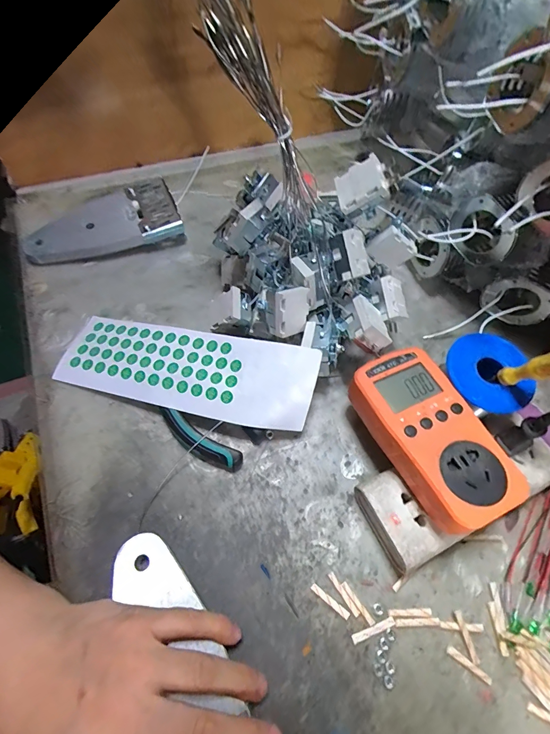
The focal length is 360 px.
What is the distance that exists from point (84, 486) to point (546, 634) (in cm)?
34.4

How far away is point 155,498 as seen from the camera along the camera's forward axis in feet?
0.882

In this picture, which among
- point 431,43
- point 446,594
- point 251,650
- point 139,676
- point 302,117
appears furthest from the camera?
point 302,117

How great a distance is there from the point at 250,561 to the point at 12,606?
0.145m

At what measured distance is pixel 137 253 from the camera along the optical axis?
37.5 centimetres

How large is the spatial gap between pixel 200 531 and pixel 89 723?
109 mm

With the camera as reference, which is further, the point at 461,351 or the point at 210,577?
the point at 461,351

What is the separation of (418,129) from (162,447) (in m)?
0.439

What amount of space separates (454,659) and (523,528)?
110mm

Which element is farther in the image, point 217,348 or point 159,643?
point 217,348

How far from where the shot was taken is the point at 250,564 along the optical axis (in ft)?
0.833

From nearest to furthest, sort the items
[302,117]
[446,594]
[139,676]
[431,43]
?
1. [139,676]
2. [446,594]
3. [431,43]
4. [302,117]

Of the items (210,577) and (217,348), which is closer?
(210,577)

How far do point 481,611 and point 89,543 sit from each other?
0.281m

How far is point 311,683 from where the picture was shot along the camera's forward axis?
0.226 metres

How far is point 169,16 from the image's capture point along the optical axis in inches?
13.78

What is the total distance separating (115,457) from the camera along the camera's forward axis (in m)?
0.280

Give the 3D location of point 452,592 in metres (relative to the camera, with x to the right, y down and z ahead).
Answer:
(0.128, 0.162, 0.256)

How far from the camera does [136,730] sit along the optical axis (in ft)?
0.563

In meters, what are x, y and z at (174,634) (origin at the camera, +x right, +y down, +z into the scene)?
(-0.058, 0.154, 0.204)

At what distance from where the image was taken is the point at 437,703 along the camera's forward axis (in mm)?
226

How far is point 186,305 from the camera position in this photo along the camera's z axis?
14.22 inches

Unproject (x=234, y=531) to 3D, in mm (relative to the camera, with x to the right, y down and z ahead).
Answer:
(-30, 122, 263)
